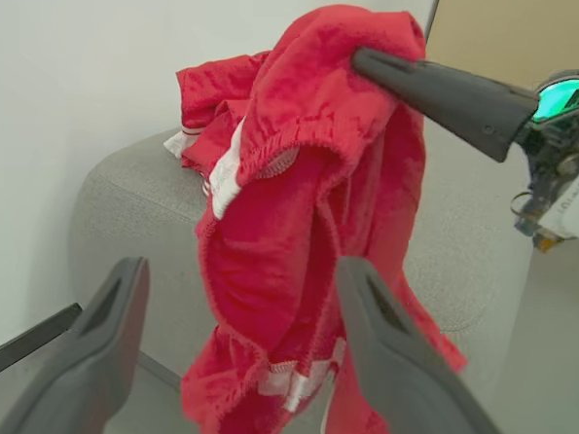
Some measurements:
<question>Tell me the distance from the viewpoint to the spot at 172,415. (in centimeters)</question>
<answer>67.5</answer>
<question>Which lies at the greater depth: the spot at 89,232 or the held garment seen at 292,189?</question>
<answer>spot at 89,232</answer>
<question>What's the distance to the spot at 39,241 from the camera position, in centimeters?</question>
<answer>65.8</answer>
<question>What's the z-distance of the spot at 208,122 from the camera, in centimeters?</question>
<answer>54.1</answer>
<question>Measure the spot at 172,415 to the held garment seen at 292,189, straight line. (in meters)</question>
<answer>0.573</answer>
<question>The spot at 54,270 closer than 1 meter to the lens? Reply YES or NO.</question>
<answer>YES</answer>
